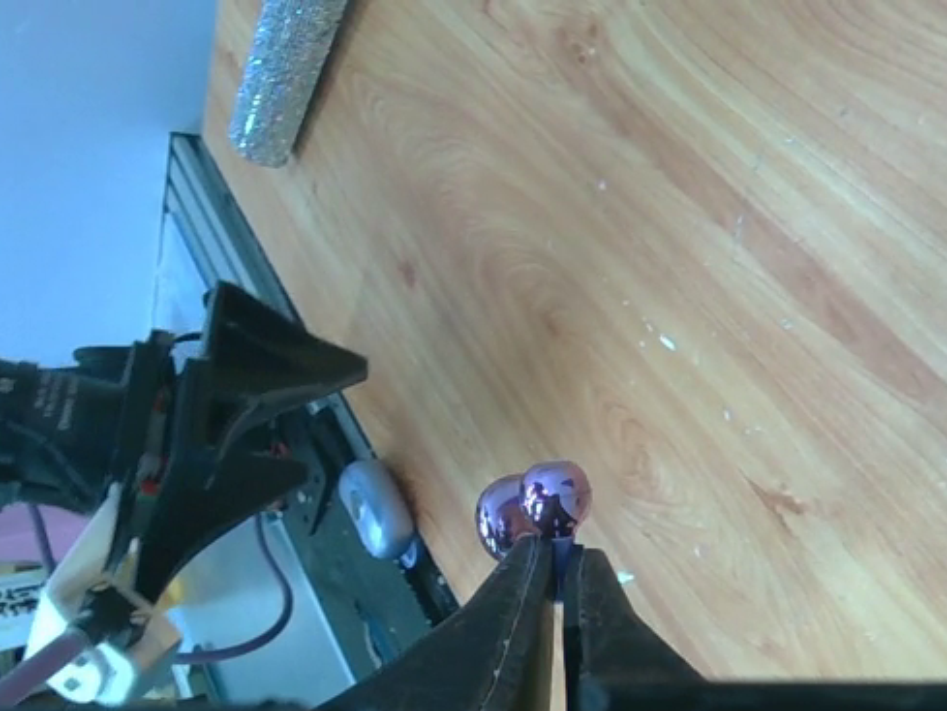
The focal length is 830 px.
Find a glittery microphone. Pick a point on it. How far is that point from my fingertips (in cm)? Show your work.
Where the fingertips would meet: pixel (560, 561), depth ≈ 14.9 cm
Glittery microphone: pixel (274, 82), depth ≈ 48.2 cm
Forward = object depth − fingertip depth = 48.2 − 14.9 = 33.3 cm
Right of the fingertips ≈ -18.1 cm
Down from the fingertips ≈ -23.9 cm
Distance = √(forward² + right² + down²) = √(33.3² + (-18.1)² + (-23.9)²) = 44.8 cm
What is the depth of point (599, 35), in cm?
31.8
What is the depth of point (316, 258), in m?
0.542
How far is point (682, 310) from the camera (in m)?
0.304
